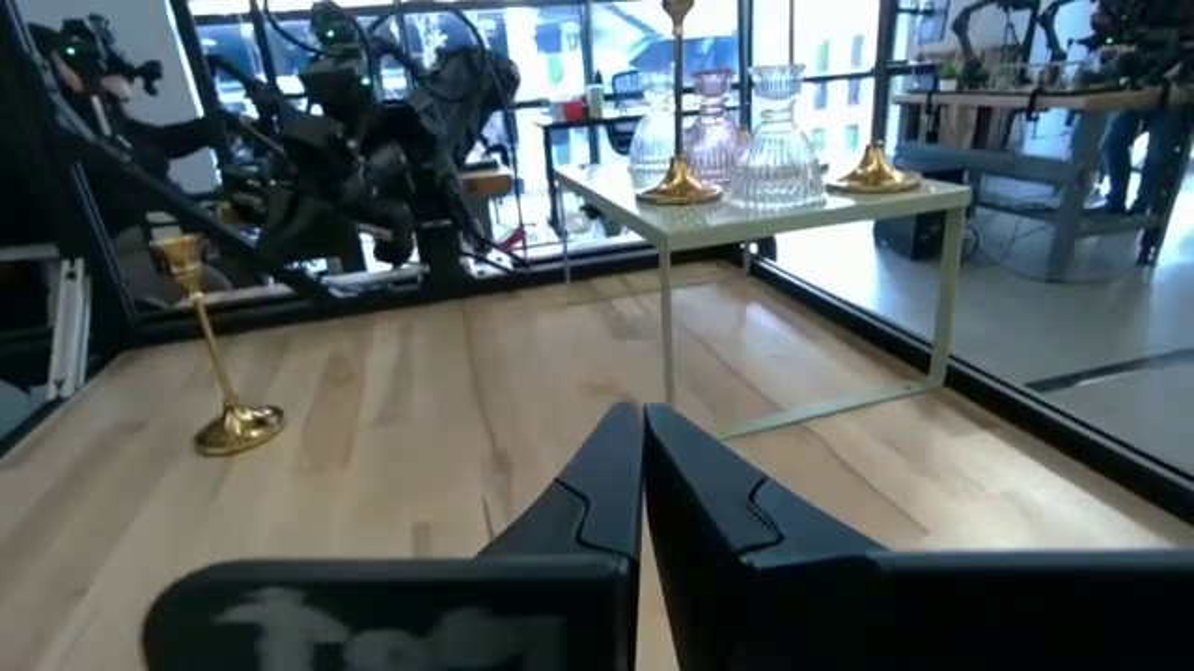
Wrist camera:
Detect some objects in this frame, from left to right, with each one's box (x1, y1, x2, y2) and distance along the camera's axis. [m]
gold candlestick holder: [155, 235, 285, 457], 0.468 m
small white metal table: [556, 164, 972, 438], 0.376 m
gold candlestick holder: [636, 0, 722, 205], 0.450 m
clear glass vase: [685, 69, 743, 186], 0.502 m
clear glass vase: [726, 65, 826, 211], 0.405 m
gold candlestick holder: [826, 142, 922, 194], 0.436 m

